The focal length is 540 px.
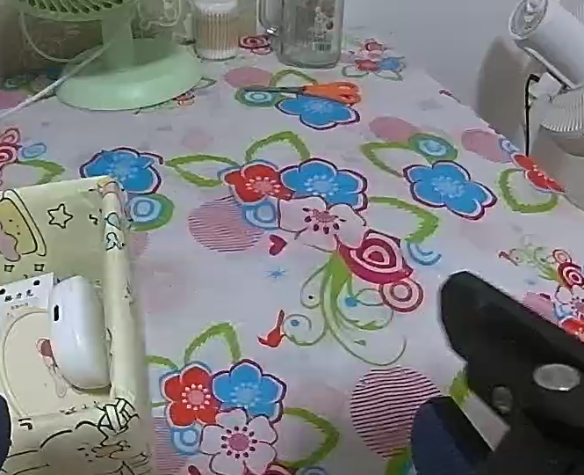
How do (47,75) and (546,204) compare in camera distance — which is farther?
(47,75)

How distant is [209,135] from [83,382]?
32.9cm

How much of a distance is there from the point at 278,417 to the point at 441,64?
0.78 m

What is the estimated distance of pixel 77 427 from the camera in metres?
0.17

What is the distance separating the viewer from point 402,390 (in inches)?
11.97

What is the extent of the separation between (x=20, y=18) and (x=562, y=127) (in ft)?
2.71

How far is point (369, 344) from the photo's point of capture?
12.96 inches

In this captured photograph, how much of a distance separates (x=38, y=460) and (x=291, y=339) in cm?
18.2

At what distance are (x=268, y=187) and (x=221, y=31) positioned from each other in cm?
29.2

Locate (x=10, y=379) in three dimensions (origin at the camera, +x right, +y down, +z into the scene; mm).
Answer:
(-122, 63, 208)

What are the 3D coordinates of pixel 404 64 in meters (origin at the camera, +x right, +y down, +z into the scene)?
(0.151, -0.223, 0.671)

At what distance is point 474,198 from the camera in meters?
0.45

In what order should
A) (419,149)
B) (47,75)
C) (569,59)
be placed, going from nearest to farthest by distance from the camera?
(419,149), (47,75), (569,59)

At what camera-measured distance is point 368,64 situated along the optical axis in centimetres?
66.4

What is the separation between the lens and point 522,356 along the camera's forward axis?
3.62 inches

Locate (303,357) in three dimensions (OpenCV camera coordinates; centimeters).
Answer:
(0.8, 7.1, 31.8)

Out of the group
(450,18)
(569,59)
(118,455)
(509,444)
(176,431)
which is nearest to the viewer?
(509,444)

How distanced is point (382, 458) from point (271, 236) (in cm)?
18.4

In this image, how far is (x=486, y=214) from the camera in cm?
43.9

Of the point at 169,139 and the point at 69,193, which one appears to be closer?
the point at 69,193

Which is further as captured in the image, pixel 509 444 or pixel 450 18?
pixel 450 18

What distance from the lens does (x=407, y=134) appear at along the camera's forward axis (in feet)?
1.74

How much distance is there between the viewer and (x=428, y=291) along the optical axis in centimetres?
36.4
